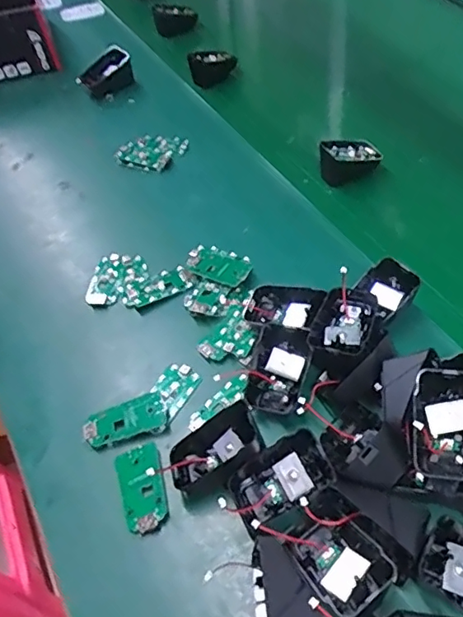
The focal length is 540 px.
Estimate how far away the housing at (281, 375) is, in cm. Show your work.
Edges: (288, 328), (267, 413)
Actual size ≈ 6.9 cm
Size in pixels = √((288 − 267)² + (413 − 328)²) = 88 px
Distance from the camera = focal length × actual size ÷ size in pixels = 540 × 6.9 ÷ 88 = 42.3 cm
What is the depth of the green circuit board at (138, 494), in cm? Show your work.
Edges: (135, 446), (153, 532)
Actual size ≈ 6.4 cm
Size in pixels = √((153 − 135)² + (532 − 446)²) = 88 px
Distance from the camera = focal length × actual size ÷ size in pixels = 540 × 6.4 ÷ 88 = 39.3 cm
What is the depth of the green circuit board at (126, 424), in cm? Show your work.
Edges: (82, 433), (168, 408)
Actual size ≈ 7.0 cm
Size in pixels = √((168 − 82)² + (433 − 408)²) = 90 px
Distance from the camera = focal length × actual size ÷ size in pixels = 540 × 7.0 ÷ 90 = 42.0 cm
